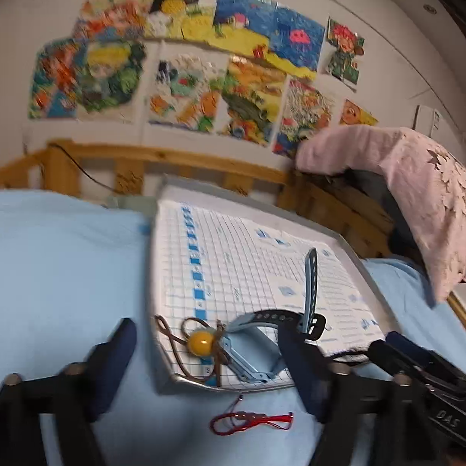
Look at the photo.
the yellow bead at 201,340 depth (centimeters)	15.2
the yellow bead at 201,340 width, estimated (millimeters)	17
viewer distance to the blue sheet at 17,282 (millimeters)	124
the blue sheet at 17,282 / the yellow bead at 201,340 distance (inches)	5.4
